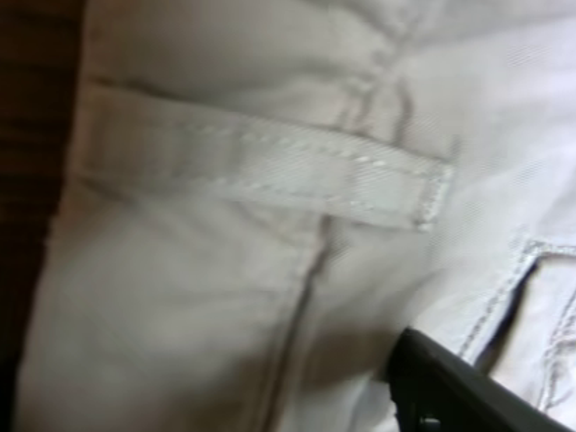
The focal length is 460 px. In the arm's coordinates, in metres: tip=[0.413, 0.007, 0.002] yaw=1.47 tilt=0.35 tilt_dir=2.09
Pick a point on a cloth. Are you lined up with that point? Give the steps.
Cloth: at (376, 157)
Spot straight below the gripper: (235, 346)
Offset right in the picture: about 0.024 m
Offset up in the picture: about 0.041 m
Picture right, in the arm's axes = (cos(yaw), sin(yaw)) = (cos(1.47), sin(1.47)) = (0.101, 0.995)
Picture up, in the arm's axes = (-sin(yaw), cos(yaw)) = (-0.995, 0.101)
Move = offset right * picture right + offset up * picture up = 0.024 * (0.101, 0.995) + 0.041 * (-0.995, 0.101) = (-0.038, 0.028) m
Goal = tip + move = (0.413, 0.007) + (-0.038, 0.028) = (0.375, 0.035) m
Length of the move = sqrt((-0.038)^2 + 0.028^2) = 0.047 m
Lined up (within 0.02 m)? 0.047 >= 0.02, so no
